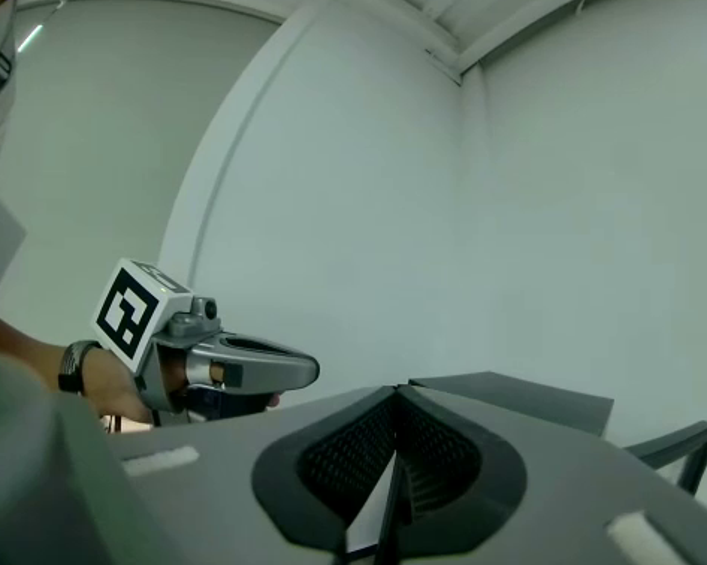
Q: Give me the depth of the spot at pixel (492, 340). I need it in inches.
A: 26.3 in.
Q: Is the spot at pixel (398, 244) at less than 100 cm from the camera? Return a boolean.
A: True
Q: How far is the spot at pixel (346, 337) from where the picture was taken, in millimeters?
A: 693 mm.
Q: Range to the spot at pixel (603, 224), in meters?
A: 0.386 m.
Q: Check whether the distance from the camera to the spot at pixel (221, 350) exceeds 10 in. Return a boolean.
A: False
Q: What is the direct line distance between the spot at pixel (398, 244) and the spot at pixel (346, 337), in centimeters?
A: 35.8 cm.
